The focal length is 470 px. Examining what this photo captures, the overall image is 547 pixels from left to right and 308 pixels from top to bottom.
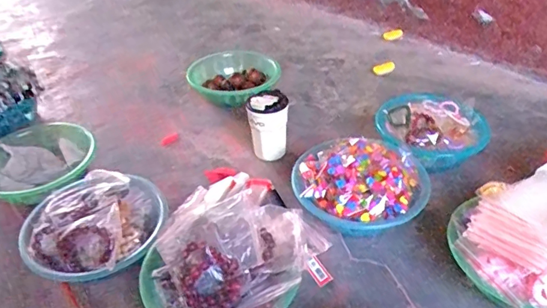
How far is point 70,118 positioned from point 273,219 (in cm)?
85.3

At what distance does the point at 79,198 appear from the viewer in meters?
0.83

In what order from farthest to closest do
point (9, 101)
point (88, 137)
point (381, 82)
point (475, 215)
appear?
point (381, 82) > point (9, 101) > point (88, 137) > point (475, 215)

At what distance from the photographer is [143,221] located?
0.86 metres

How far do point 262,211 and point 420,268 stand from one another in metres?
0.29

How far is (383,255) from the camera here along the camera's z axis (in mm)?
805

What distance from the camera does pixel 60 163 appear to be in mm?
1044

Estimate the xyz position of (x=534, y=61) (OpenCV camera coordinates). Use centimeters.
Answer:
(71.3, -25.4, 128.5)

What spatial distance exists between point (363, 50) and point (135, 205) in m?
0.87

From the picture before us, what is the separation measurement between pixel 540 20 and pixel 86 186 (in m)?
1.19

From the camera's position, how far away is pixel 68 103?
134.5cm

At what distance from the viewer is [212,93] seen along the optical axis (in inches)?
45.38

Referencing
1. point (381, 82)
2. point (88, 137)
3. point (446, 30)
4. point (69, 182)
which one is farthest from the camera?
point (446, 30)

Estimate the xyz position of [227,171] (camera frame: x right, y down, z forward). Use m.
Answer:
(-0.099, 0.037, 1.012)

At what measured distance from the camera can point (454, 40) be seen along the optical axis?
1437 millimetres

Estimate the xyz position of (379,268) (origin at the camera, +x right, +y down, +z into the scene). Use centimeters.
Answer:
(17.4, 18.8, 77.1)

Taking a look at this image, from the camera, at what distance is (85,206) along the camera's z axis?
80.6 cm

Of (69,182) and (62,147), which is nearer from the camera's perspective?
(69,182)

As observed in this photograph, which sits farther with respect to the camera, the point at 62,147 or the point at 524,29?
the point at 524,29

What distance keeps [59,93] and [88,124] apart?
0.19m

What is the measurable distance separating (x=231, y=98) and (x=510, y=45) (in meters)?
0.81

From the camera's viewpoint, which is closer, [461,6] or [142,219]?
[142,219]

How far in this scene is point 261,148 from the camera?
1012mm
